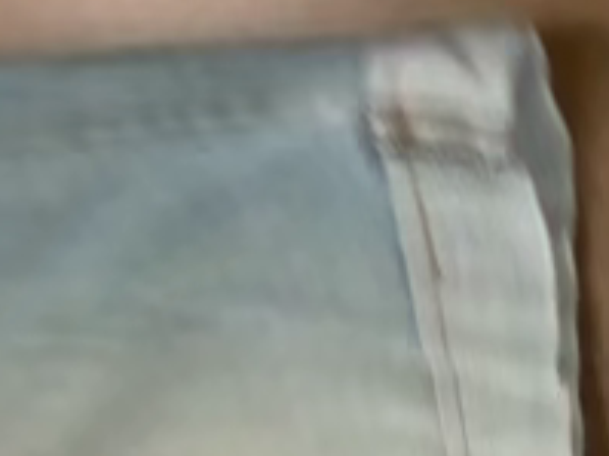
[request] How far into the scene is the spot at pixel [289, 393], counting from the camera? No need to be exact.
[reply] 26 cm
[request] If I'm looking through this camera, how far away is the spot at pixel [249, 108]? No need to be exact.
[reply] 25 cm
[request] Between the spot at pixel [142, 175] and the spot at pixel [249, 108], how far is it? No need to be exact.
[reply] 4 cm
